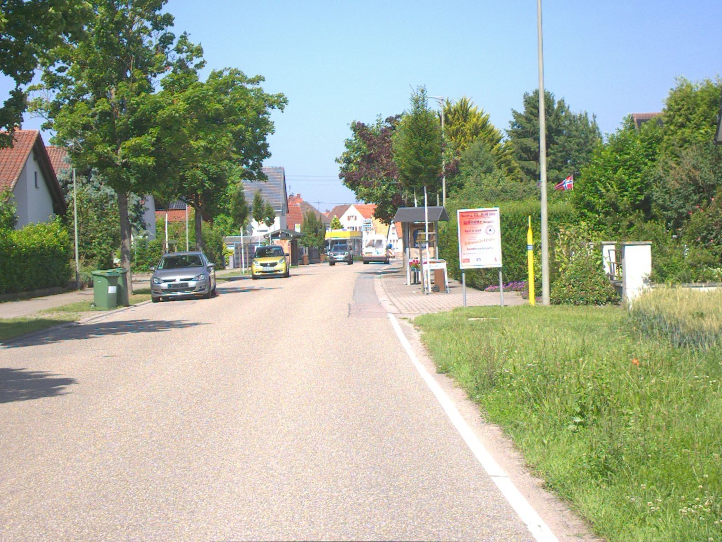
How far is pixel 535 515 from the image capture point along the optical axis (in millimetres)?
8921

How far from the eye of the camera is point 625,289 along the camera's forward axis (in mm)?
34057

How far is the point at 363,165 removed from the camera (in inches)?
2997

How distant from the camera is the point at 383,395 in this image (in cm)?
1580

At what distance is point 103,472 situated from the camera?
33.9 ft

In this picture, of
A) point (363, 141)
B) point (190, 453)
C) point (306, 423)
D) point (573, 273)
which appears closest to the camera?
point (190, 453)

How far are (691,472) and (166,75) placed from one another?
41802 millimetres

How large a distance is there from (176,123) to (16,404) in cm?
3266

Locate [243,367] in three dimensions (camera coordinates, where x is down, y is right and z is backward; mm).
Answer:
(1210, -1490, -19556)

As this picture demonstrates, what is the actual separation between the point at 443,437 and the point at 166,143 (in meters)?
36.0

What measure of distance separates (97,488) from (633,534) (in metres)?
3.50

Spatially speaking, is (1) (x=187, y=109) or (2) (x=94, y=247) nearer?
(1) (x=187, y=109)

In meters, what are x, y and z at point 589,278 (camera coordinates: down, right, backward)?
(0.17, 4.96, -33.65)

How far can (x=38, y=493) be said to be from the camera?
31.0ft

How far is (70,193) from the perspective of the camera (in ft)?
244

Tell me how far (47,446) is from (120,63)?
37.9m

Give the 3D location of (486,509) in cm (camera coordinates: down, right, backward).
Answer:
(138, 73, -902)

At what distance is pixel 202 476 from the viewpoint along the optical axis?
10129 mm

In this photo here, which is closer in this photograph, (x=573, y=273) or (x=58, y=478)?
(x=58, y=478)

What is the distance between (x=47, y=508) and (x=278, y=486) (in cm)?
156

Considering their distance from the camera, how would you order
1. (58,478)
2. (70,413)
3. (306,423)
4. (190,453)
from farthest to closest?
(70,413), (306,423), (190,453), (58,478)

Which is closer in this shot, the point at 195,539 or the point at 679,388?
the point at 195,539

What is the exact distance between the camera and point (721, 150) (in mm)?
43374
